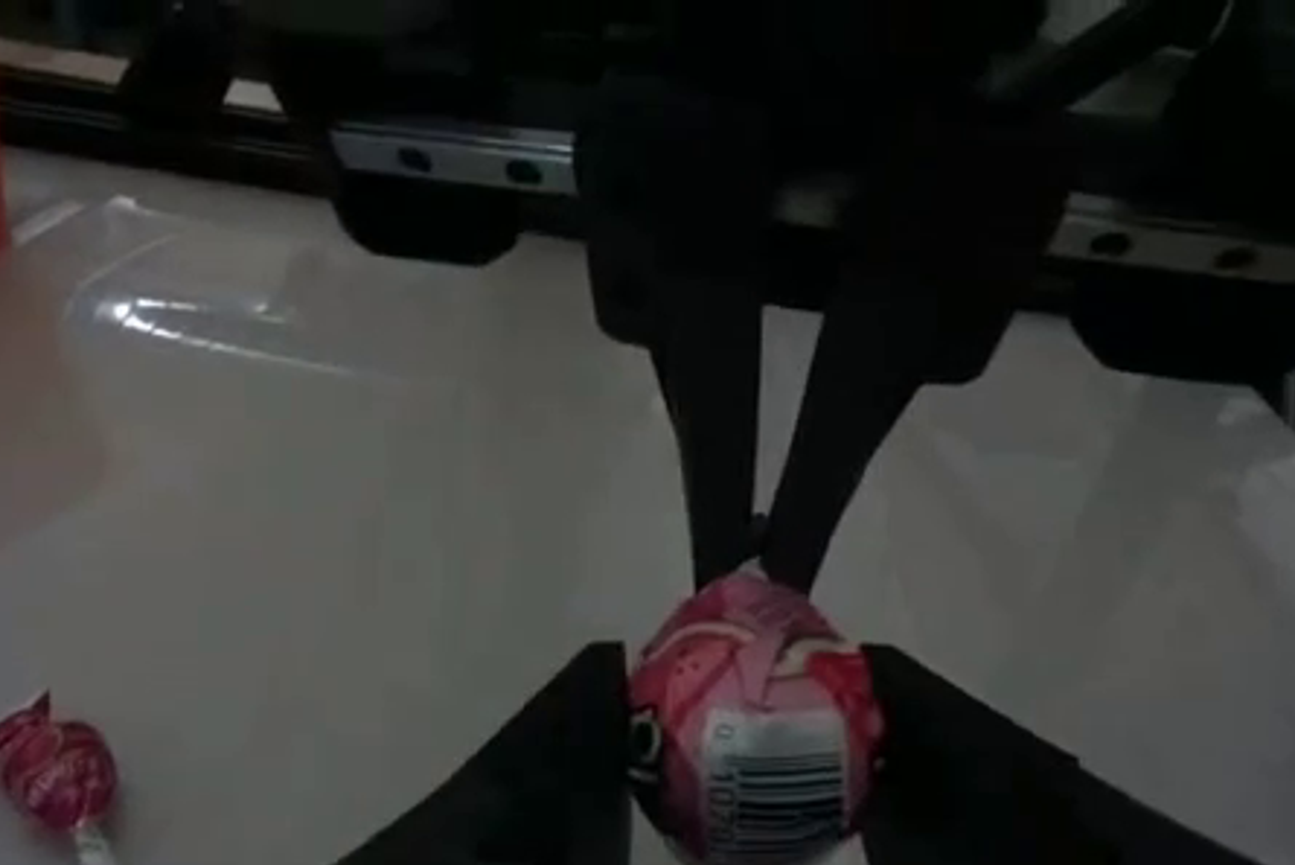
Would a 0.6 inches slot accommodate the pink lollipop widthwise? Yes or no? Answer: no
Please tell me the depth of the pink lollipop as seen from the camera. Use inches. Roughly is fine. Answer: 3 inches
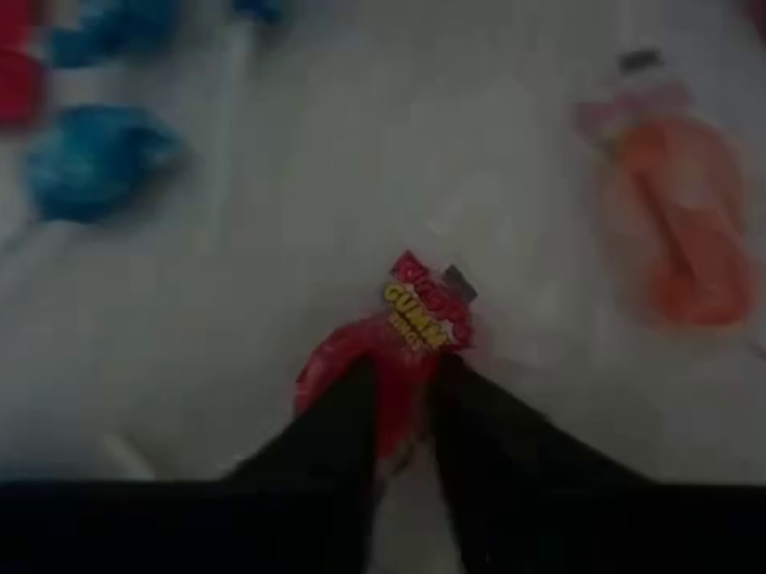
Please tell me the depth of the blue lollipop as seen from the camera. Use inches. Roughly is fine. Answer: 4 inches
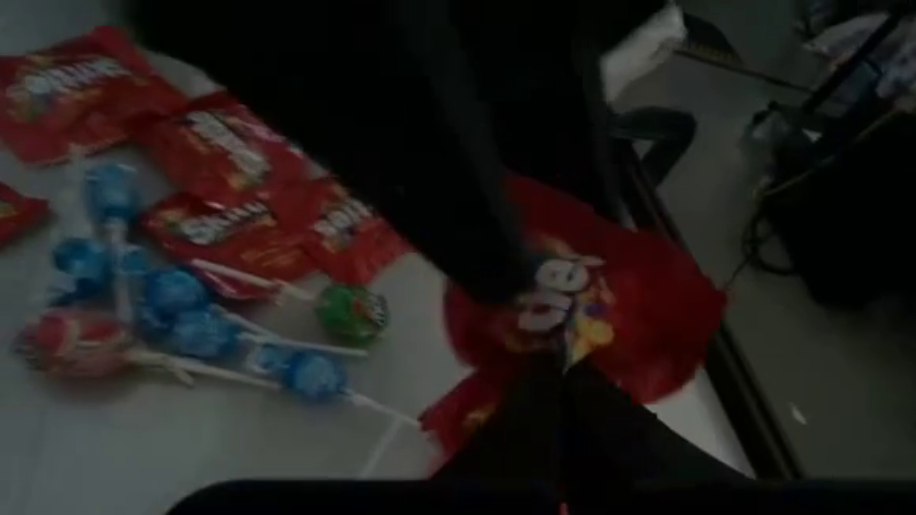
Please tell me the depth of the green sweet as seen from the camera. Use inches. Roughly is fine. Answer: 9 inches
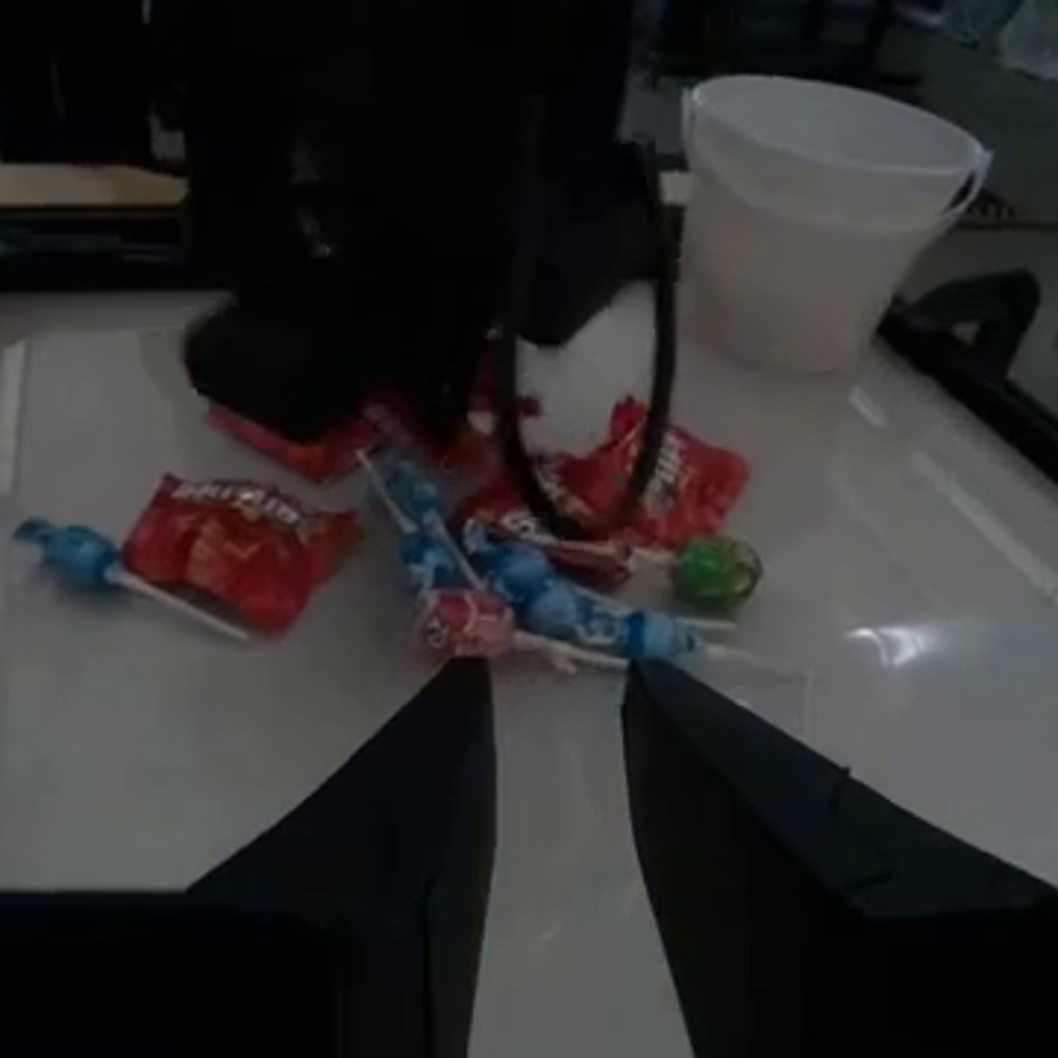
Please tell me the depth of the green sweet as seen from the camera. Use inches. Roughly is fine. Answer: 14 inches
